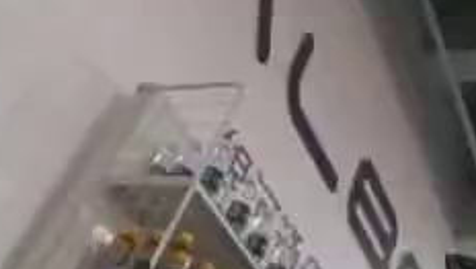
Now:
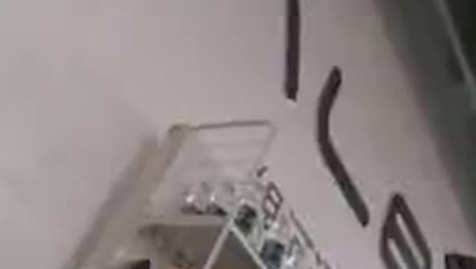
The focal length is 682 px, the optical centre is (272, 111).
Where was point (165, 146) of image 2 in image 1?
[131, 106]
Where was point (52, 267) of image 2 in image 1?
[15, 226]
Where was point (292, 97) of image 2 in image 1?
[263, 61]
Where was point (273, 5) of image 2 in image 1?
out of view
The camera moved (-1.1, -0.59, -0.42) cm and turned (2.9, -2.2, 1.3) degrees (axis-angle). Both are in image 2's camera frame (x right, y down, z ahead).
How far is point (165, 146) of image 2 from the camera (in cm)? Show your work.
Match in image 1: (131, 106)
Lens distortion: small
Corrected for the turn = (131, 106) rotated by (-2.9, 2.2, -1.3) degrees = (158, 143)
Parallax in x = 158 − 165 = -7 px, too small to triangulate
Depth ≈ 160.2 cm
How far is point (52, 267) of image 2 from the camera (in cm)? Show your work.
Match in image 1: (15, 226)
Lens distortion: small
Corrected for the turn = (15, 226) rotated by (-2.9, 2.2, -1.3) degrees = (45, 266)
Parallax in x = 45 − 52 = -7 px, too small to triangulate
Depth ≈ 132.1 cm
